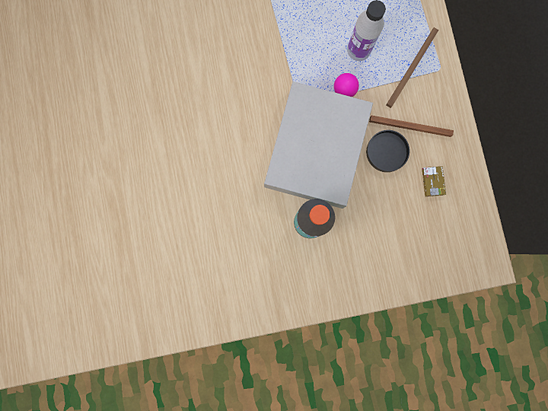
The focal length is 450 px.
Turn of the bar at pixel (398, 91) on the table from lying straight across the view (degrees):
58
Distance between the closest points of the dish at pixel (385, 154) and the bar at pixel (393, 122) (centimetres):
1.3
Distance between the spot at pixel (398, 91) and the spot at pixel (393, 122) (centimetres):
6.3
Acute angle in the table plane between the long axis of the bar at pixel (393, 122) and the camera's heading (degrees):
83
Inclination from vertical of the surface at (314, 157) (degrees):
90
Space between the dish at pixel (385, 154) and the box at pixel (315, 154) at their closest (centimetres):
1.5
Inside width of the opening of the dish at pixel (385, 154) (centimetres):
7.7
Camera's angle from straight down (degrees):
6
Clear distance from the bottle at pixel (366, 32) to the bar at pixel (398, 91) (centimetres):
8.0
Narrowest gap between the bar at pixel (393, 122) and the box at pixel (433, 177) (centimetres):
6.3
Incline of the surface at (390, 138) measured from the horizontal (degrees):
0
